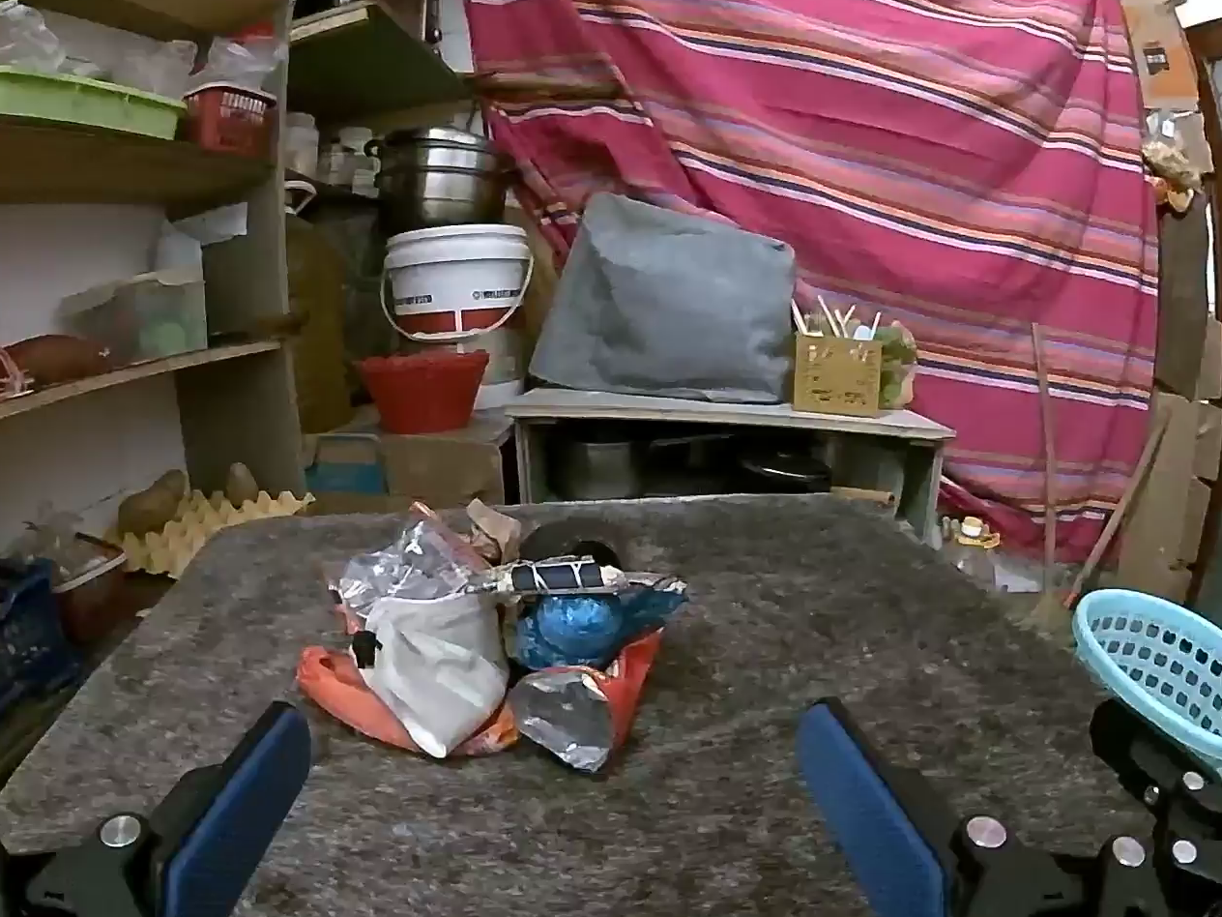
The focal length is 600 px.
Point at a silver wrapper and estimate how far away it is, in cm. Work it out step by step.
Location: (559, 707)
Endpoints: (521, 680), (613, 742)
Size in the image = sqrt((613 - 521)**2 + (742 - 680)**2) = 111 px
Actual size ~ 5.3 cm
Distance = focal length * actual size / size in the image = 600 * 5.3 / 111 = 28.6 cm
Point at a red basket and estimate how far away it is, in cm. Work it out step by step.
Location: (424, 393)
Endpoints: (373, 399), (480, 385)
Size in the image = sqrt((480 - 373)**2 + (399 - 385)**2) = 108 px
Actual size ~ 18.1 cm
Distance = focal length * actual size / size in the image = 600 * 18.1 / 108 = 100.6 cm
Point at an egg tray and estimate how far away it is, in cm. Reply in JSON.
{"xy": [166, 549], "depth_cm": 72.6}
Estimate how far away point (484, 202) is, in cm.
106.5
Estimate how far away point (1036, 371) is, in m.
1.11
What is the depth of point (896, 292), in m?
1.10
